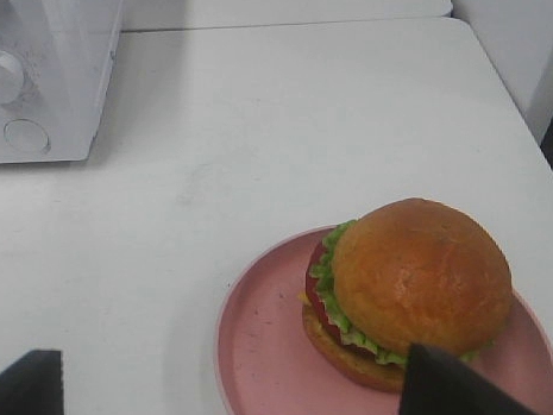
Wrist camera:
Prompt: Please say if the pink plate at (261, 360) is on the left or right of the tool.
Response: right

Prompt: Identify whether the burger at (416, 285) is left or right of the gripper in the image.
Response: right

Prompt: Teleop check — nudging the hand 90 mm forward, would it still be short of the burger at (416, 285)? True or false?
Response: true

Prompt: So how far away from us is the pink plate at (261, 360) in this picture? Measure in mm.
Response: 397

